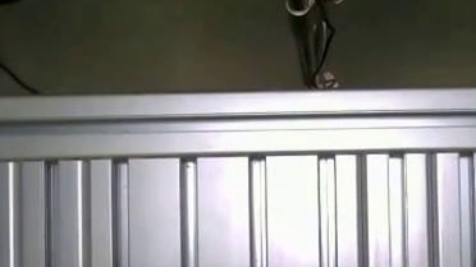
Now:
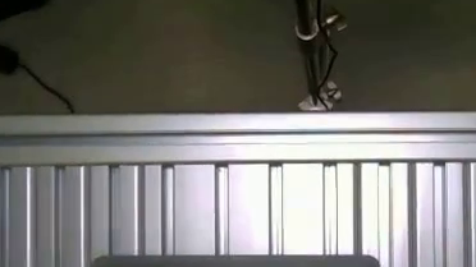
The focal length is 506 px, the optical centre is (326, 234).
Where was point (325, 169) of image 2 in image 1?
[321, 162]
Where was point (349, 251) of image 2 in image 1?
[353, 266]
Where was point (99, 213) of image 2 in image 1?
[32, 222]
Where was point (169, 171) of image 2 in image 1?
[122, 168]
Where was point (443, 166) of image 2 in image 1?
[470, 158]
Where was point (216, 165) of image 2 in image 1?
[182, 159]
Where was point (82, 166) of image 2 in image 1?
[11, 162]
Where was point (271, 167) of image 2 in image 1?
[252, 162]
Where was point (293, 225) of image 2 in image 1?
[281, 235]
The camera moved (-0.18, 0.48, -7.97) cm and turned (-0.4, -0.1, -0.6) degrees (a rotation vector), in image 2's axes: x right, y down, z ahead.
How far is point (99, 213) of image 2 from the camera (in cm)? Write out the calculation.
Same point in image 1: (32, 222)
Lens distortion: small
Without the rotation = (32, 222) rotated by (0.4, 0.1, 0.6) degrees = (33, 215)
Parallax in x = 33 - 99 = -66 px
Pixels from centre = 33 - 326 = -293 px
Depth = (focal length * move right - pixels from centre * move ahead) / parallax = (506 * (-0.18) - (-293) * (-7.97)) / (-66) = (-91.08 - 2335.21) / (-66) = -2426.29 / (-66) = 36.8 cm
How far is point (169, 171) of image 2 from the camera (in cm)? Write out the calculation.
Same point in image 1: (122, 168)
Lens distortion: small
Without the rotation = (122, 168) rotated by (0.4, 0.1, 0.6) degrees = (124, 162)
Parallax in x = 124 - 169 = -45 px
Pixels from centre = 124 - 326 = -202 px
Depth = (focal length * move right - pixels from centre * move ahead) / parallax = (506 * (-0.18) - (-202) * (-7.97)) / (-45) = (-91.08 - 1609.94) / (-45) = -1701.02 / (-45) = 37.8 cm
